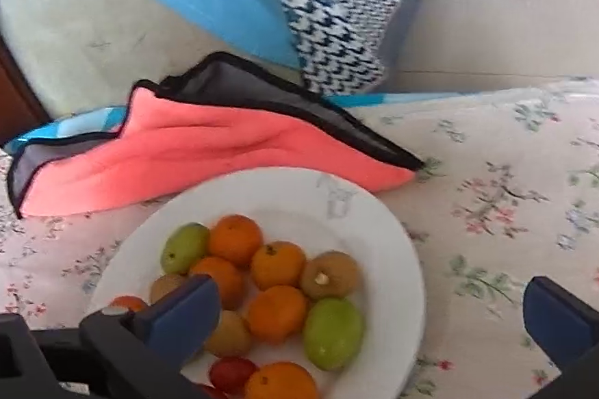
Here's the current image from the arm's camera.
### In three-dimensional space, how far apart are the white plate at (322,213) and the brown kiwi at (334,274)?
5.9 cm

### I'd like to know the width of the brown kiwi at (334,274).
3.0 cm

